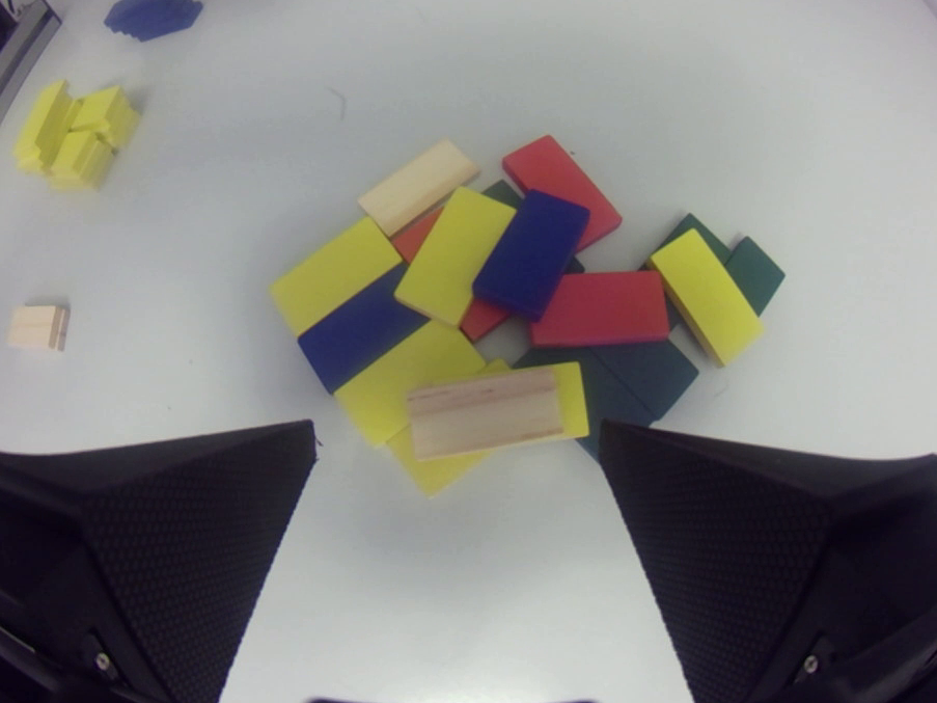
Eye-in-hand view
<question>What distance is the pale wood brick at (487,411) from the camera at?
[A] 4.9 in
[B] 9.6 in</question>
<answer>A</answer>
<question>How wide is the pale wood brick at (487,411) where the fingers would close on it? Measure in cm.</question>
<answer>1.9 cm</answer>
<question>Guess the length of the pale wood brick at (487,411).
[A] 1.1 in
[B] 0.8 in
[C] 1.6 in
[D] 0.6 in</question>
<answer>C</answer>
